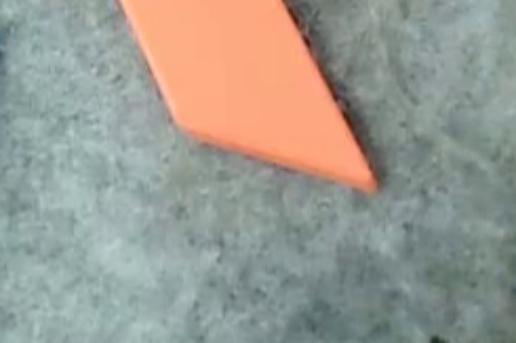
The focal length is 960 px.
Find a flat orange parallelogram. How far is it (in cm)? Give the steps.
Pixel: (224, 41)
Edge pixels: (158, 83), (291, 14)
Size in the image = √((291 - 158)² + (83 - 14)²) = 150 px
True size ≈ 2.6 cm
Distance = focal length · true size / size in the image = 960 · 2.6 / 150 = 16.6 cm
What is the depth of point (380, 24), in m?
0.172
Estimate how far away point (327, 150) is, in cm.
16.3
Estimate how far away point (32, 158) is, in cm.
17.5
